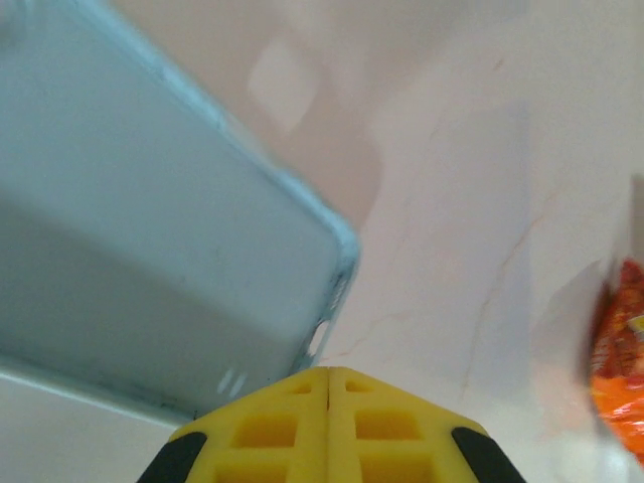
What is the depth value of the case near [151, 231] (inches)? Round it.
~4in.
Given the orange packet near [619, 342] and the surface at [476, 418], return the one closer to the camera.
The surface at [476, 418].
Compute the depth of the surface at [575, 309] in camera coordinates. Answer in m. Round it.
~0.30m.
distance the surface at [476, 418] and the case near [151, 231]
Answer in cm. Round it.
~19cm.
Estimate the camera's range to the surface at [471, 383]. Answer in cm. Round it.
~20cm.
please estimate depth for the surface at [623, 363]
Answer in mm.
~287mm.
